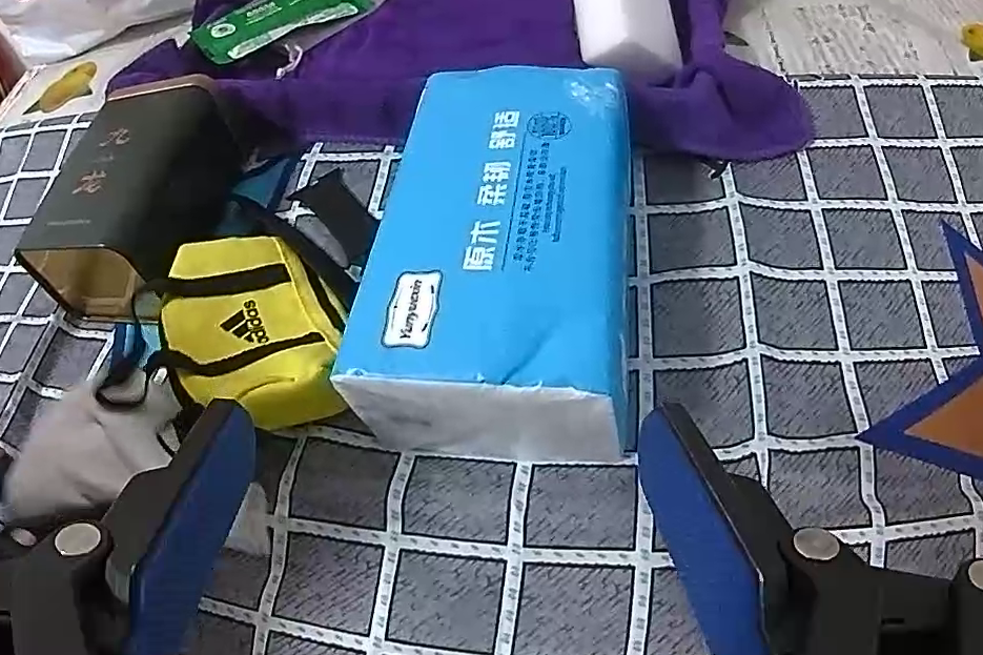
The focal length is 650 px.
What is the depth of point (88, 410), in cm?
16.4
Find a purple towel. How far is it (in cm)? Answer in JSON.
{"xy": [487, 0], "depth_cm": 42.2}
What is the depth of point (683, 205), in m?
0.280
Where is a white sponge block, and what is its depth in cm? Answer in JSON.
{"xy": [623, 0], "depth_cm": 29.5}
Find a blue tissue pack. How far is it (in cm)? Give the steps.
Position in the image: (507, 251)
Endpoints: (368, 267), (628, 264)
Apparent size = sqrt((628 - 368)^2 + (267 - 264)^2) = 260 px
Physical size: about 8.7 cm
Depth = focal length * physical size / apparent size = 650 * 8.7 / 260 = 21.7 cm
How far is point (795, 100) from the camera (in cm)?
28.7
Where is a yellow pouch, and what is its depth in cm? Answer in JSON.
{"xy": [250, 325], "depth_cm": 25.1}
